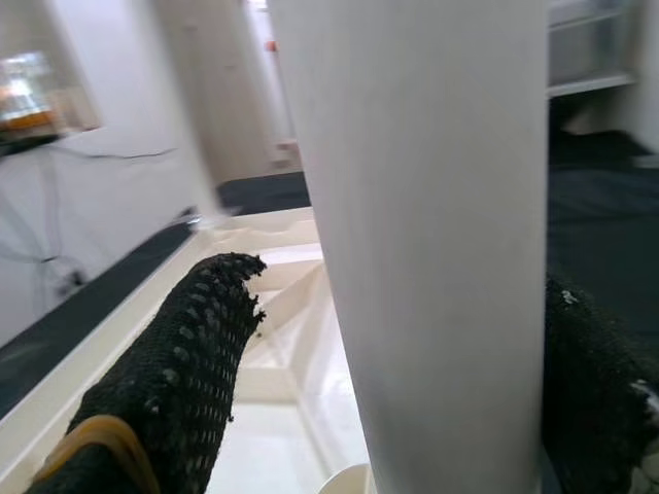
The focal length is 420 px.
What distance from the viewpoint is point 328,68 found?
0.053 m

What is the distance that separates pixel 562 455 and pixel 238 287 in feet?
0.214

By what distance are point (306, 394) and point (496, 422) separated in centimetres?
24.2

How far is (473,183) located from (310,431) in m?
0.247

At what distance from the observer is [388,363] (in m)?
0.065

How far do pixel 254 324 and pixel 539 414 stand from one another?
2.32 inches

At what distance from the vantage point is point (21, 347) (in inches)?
17.28

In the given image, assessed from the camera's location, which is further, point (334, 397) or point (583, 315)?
point (334, 397)

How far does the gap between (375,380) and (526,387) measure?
2.3cm

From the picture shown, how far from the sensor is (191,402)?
0.063 meters

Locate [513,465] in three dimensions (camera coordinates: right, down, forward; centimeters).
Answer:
(3.0, 3.8, 6.9)

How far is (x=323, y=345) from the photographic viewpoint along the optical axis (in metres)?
0.330

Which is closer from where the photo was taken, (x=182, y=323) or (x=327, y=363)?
(x=182, y=323)

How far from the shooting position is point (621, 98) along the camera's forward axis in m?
0.760

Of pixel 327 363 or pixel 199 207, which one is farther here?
pixel 199 207

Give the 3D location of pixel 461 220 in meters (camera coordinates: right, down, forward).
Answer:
(0.017, -0.002, 0.054)

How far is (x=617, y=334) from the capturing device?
0.202 feet

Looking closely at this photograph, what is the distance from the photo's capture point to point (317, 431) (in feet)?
0.853

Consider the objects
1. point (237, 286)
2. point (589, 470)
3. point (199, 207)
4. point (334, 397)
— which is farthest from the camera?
point (199, 207)

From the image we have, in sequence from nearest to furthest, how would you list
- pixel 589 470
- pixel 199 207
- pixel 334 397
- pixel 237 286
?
pixel 589 470
pixel 237 286
pixel 334 397
pixel 199 207

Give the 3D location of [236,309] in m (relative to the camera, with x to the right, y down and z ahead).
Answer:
(-0.019, 0.014, 0.084)

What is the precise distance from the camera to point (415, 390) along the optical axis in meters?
0.064
